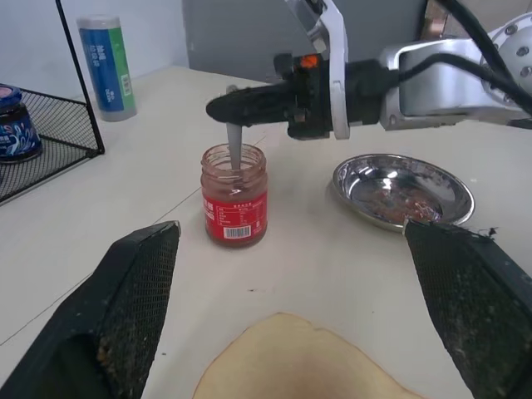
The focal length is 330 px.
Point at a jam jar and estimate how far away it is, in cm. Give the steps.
Pixel: (233, 195)
Edge pixels: (203, 195), (267, 195)
Apparent span = 267 - 203 = 64 px
Real span ≈ 5.5 cm
Depth = focal length · real span / apparent span = 330 · 5.5 / 64 = 28.4 cm
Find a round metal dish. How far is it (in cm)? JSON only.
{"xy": [403, 189], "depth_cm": 36.7}
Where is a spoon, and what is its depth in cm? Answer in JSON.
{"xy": [233, 145], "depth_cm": 26.7}
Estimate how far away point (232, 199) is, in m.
0.269
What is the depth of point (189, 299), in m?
0.251
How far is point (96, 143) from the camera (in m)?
0.453
